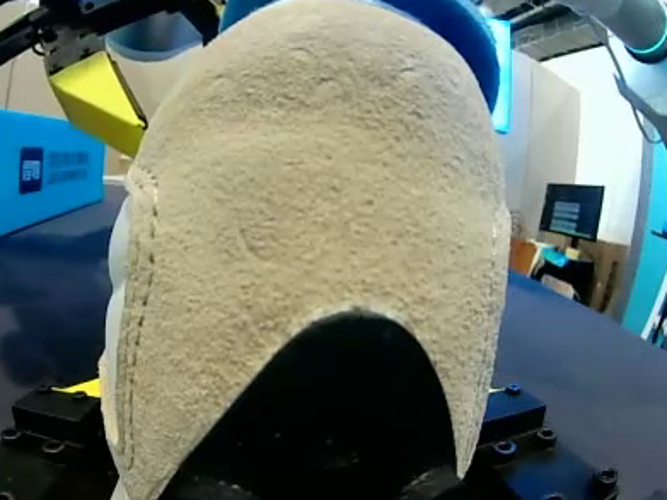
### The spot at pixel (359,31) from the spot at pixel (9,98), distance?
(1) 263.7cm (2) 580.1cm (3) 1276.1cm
(1)

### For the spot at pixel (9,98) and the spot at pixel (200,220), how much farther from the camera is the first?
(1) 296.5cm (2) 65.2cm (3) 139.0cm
(3)

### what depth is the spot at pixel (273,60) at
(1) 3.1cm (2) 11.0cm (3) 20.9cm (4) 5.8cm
(4)

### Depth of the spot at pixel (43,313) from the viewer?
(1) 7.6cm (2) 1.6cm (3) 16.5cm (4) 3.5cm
(3)

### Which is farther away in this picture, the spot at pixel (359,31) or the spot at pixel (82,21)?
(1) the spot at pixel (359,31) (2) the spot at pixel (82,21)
(2)

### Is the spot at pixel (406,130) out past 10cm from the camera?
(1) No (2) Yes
(1)

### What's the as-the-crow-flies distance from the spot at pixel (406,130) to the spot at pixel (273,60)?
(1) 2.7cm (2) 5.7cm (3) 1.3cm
(1)

